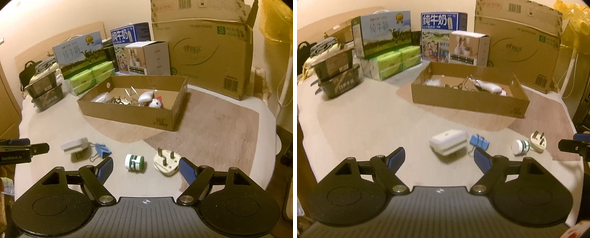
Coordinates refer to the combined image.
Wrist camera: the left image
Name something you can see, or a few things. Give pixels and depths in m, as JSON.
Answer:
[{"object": "remote", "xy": [145, 96], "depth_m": 0.386}, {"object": "green-and-white roll", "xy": [134, 161], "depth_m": 0.261}, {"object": "white plug", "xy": [166, 161], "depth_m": 0.257}]

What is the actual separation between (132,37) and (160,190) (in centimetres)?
62.4

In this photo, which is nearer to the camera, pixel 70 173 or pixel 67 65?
pixel 70 173

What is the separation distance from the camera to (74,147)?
29.2cm

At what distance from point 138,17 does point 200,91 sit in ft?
4.193

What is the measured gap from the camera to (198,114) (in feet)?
1.267

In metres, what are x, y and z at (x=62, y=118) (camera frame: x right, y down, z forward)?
(-0.346, -0.033, 0.490)

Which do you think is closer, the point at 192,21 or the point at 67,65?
the point at 192,21

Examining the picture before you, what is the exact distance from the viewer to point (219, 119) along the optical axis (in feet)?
1.161

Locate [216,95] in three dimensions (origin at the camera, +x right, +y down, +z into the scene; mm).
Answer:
(260, -117, 453)

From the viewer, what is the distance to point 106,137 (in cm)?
36.9

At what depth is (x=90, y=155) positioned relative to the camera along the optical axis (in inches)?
12.74

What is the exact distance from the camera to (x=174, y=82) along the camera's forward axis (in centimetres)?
47.6

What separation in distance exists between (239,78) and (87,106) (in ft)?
1.723

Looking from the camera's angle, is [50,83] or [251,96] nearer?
[251,96]

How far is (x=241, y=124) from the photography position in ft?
1.060

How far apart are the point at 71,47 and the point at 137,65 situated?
39.2 centimetres

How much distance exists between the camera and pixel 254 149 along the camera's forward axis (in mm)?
253
